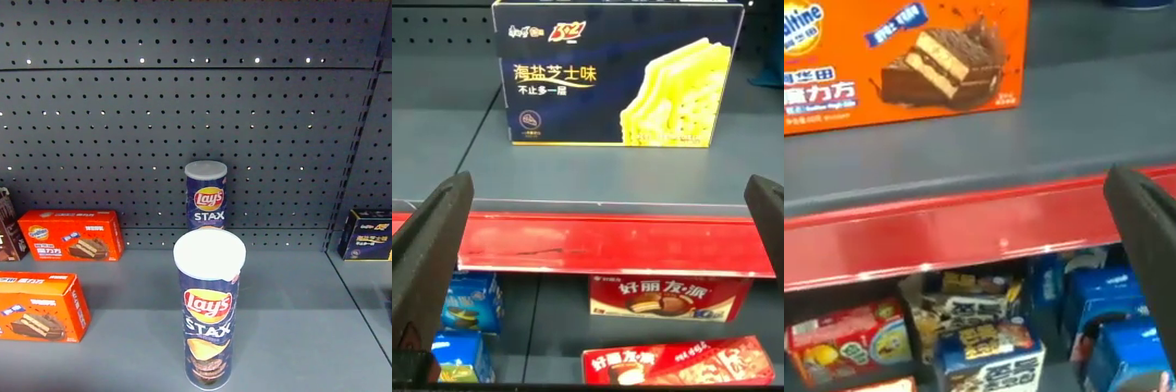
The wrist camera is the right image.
Less than 500 millimeters between the lens and the red edge strip at (1010, 227)? Yes or no?
Answer: yes
Report the depth value at pixel (845, 238). Measure in millimetres. Just the number.
Answer: 226
What is the depth value of pixel (1097, 29)? Measure in millimetres. Just the number.
Answer: 434
